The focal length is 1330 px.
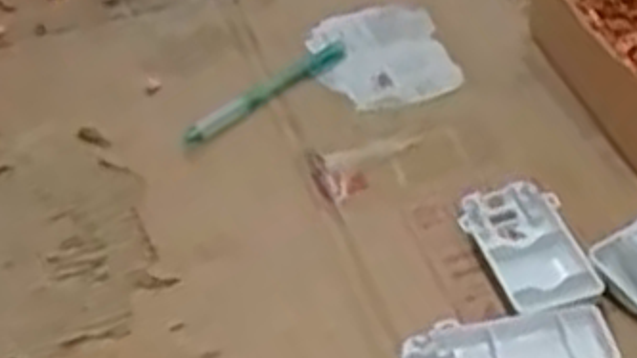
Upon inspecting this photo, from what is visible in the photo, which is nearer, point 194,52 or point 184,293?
point 184,293

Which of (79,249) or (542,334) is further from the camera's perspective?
(79,249)

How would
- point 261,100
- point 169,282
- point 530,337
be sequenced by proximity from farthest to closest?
point 261,100
point 169,282
point 530,337

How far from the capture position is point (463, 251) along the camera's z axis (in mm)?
690

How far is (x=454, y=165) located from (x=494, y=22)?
0.559 feet

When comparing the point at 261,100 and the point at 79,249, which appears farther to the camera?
the point at 261,100

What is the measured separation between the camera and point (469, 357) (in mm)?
626

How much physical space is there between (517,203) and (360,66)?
0.596 ft

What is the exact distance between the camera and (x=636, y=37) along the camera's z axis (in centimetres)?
81.3

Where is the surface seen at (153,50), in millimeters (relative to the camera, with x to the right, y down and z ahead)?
(-107, -84, 876)

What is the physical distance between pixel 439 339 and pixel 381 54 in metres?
0.269

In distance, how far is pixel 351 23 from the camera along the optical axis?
88.4 centimetres

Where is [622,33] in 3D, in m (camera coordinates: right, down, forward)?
(0.190, -0.091, 0.813)

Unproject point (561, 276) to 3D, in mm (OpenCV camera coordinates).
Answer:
(121, 49, 657)

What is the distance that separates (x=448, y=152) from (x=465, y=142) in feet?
0.042

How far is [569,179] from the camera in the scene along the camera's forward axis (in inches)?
29.01

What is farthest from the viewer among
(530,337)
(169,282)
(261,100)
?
(261,100)

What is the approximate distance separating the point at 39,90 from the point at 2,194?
0.327ft

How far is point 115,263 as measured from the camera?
713 millimetres

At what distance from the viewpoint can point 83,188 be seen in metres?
0.763

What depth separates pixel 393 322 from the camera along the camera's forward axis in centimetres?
64.2

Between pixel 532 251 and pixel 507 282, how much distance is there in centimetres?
2.6

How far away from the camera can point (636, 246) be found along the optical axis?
0.643 metres
